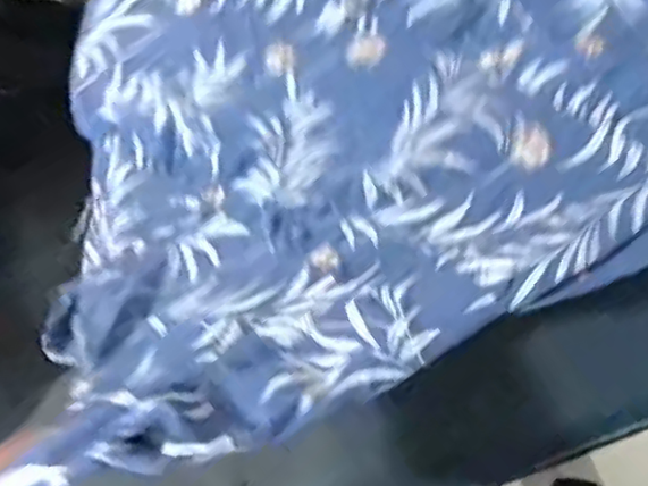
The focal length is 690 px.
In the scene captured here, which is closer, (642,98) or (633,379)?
(642,98)

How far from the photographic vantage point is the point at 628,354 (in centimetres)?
60.6

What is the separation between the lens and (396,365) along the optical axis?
388 mm

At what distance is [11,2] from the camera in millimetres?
785

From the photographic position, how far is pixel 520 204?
43.8 centimetres

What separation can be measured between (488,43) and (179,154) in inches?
10.03

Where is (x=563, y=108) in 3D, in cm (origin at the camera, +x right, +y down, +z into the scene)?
(16.6, -9.2, 45.2)

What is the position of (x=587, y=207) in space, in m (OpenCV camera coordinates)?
(0.161, -0.021, 0.402)

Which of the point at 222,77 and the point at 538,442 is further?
the point at 538,442

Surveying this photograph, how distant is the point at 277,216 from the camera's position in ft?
1.653

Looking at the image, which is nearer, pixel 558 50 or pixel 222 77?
pixel 558 50

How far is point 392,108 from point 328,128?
5.1 centimetres

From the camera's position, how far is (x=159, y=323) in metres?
0.501

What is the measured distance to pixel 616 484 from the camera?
1.259 m

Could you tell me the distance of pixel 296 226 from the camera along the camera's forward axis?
19.87 inches

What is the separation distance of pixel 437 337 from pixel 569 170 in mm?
147

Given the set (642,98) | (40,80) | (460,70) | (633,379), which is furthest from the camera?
(40,80)

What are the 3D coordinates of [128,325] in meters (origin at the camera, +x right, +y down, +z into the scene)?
(-0.126, 0.052, 0.517)

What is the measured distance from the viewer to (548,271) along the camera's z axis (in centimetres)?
37.8

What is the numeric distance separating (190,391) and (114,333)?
123 mm

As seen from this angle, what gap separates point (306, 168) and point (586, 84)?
0.681 ft

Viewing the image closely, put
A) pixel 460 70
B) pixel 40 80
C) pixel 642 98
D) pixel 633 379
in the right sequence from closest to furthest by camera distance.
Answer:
1. pixel 642 98
2. pixel 460 70
3. pixel 633 379
4. pixel 40 80

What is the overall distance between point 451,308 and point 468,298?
11mm
